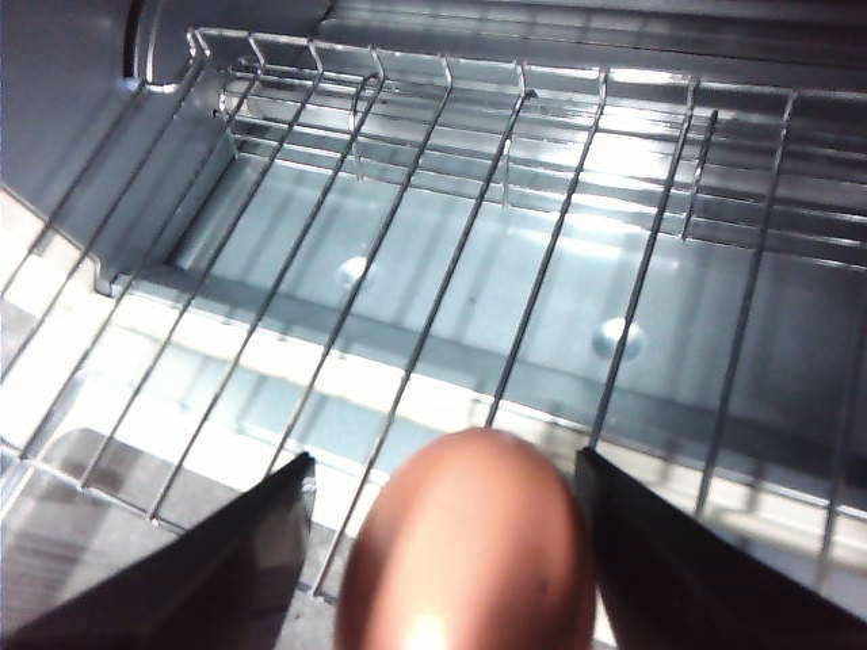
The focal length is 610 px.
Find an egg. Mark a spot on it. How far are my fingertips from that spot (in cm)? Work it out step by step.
Where the fingertips would meet: pixel (449, 469), depth: about 12.3 cm
Egg: pixel (470, 558), depth: about 8.9 cm
Ahead = object depth - fingertip depth = 8.9 - 12.3 = -3.4 cm
Right of the fingertips: about 0.3 cm
Down from the fingertips: about 0.5 cm
Distance = sqrt(ahead^2 + right^2 + down^2) = sqrt((-3.4)^2 + 0.3^2 + 0.5^2) = 3.4 cm
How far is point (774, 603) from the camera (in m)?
0.070
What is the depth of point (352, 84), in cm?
26.2
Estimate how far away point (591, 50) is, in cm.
26.2
